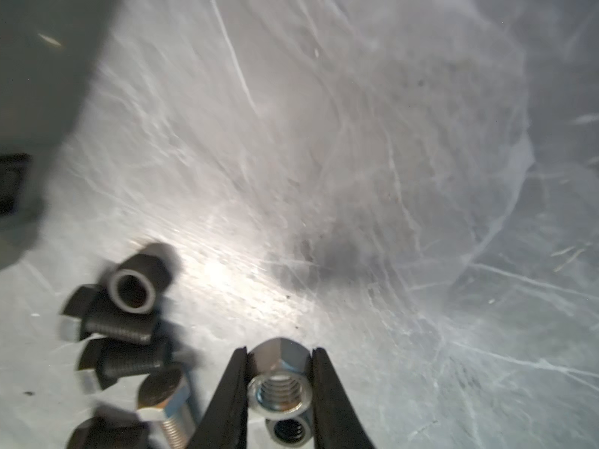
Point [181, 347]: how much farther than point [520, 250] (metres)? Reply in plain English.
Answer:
Point [181, 347] is farther by 0.021 m.
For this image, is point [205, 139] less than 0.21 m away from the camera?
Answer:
yes
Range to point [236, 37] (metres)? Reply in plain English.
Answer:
It's 0.096 m away.
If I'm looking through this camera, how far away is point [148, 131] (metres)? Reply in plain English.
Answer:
0.106 m from the camera.
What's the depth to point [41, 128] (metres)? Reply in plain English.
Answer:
Around 0.091 m.
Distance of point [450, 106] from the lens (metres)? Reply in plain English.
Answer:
0.102 m from the camera.
